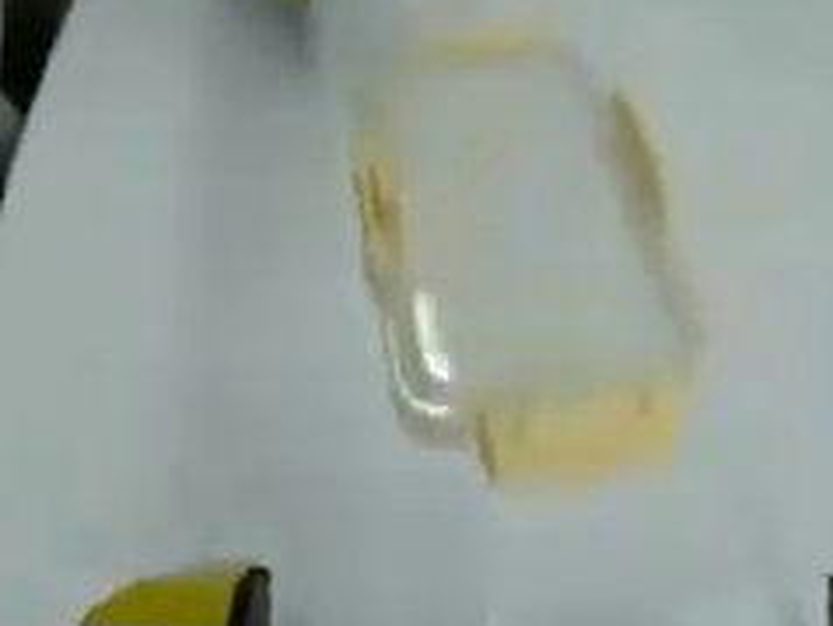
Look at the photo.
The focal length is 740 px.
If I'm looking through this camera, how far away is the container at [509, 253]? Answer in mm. 266 mm
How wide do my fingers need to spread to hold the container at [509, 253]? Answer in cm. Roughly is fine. 11 cm
